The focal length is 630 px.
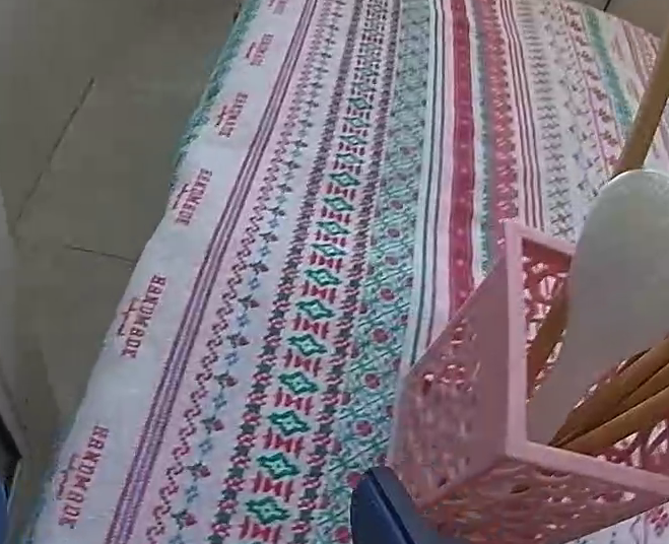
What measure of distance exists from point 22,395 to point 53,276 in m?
0.253

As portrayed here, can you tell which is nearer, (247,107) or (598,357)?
(598,357)

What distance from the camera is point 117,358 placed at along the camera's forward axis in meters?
0.237

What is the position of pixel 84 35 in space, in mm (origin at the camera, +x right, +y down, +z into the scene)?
(-309, -316, 727)

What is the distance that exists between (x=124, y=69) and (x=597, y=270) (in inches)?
32.30

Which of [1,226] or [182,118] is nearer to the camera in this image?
[1,226]

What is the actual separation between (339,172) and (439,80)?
136 mm

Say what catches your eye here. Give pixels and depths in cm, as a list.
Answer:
- white rice paddle (624,274): 17.5 cm
- striped patterned tablecloth (279,416): 24.3 cm
- pink utensil holder (540,456): 15.0 cm

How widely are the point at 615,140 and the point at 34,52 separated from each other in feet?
1.847

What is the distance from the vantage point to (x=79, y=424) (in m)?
0.218

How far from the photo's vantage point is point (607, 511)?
0.175m

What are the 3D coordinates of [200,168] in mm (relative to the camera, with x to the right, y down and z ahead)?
(-67, -53, 311)

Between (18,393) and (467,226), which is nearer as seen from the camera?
(467,226)

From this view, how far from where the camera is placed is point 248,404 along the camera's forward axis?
242mm

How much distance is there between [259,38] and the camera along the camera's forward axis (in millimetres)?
398

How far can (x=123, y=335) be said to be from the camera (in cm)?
24.5

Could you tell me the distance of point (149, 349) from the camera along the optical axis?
243 mm

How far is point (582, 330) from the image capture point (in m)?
0.185
